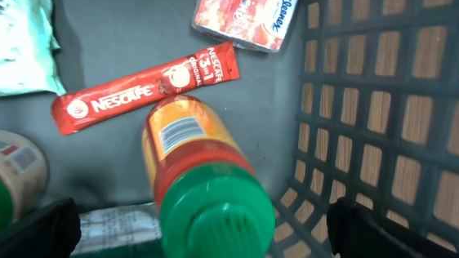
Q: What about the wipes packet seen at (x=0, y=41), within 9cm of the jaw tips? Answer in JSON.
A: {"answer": false}
